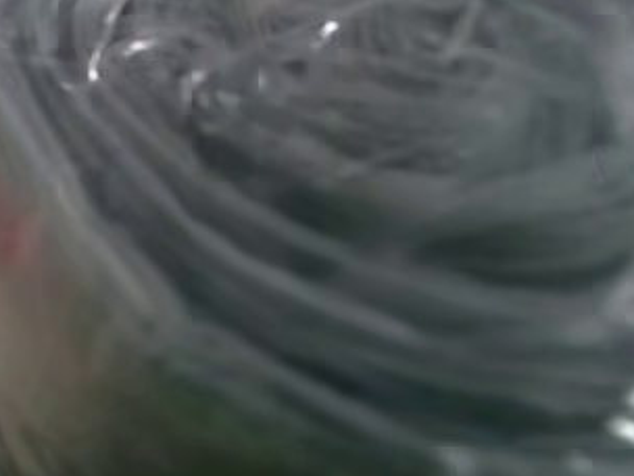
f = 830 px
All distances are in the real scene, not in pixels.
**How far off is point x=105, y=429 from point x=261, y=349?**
1.3 cm

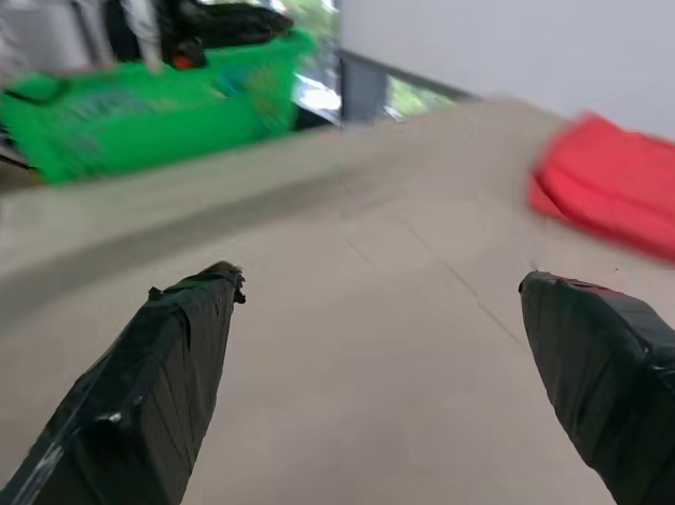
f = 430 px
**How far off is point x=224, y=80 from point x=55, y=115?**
19.2 cm

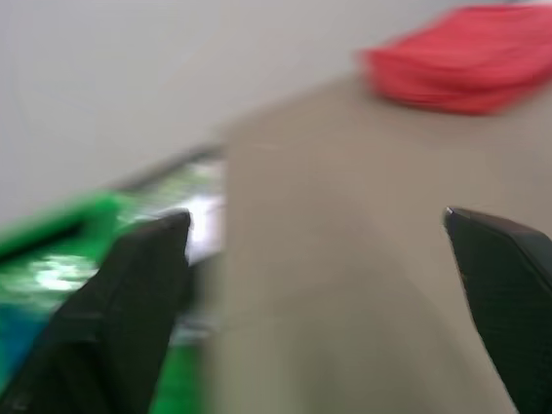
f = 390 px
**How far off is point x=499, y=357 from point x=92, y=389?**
7.5 cm

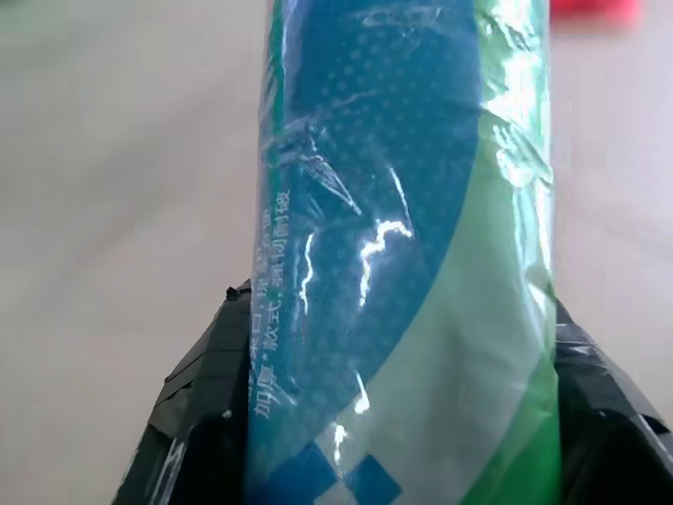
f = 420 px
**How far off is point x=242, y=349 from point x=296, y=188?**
2.7 cm

